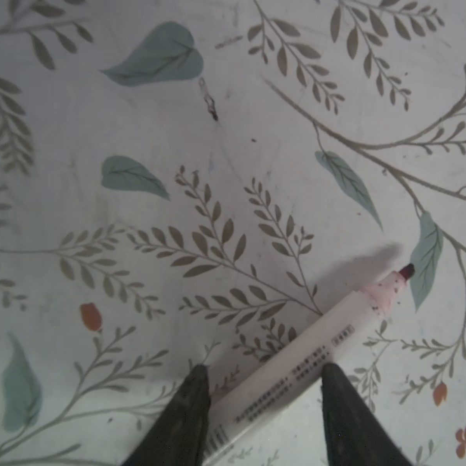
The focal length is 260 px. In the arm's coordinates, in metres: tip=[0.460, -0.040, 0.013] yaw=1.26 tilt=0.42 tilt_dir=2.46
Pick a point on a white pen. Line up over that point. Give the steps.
White pen: at (301, 354)
Where the gripper would land: (266, 381)
Error right in the picture ~ 0.012 m
Error up in the picture ~ 0.010 m
Picture right, in the arm's axes = (cos(yaw), sin(yaw)) = (cos(1.26), sin(1.26)) = (0.306, 0.952)
Picture up, in the arm's axes = (-sin(yaw), cos(yaw)) = (-0.952, 0.306)
Move = error right * picture right + error up * picture up = 0.012 * (0.306, 0.952) + 0.010 * (-0.952, 0.306) = (-0.006, 0.014) m
Target = tip + move = (0.460, -0.040) + (-0.006, 0.014) = (0.454, -0.026) m
Length of the move = sqrt((-0.006)**2 + 0.014**2) = 0.015 m
Lined up already (within 0.02 m)? 0.015 < 0.02, so yes
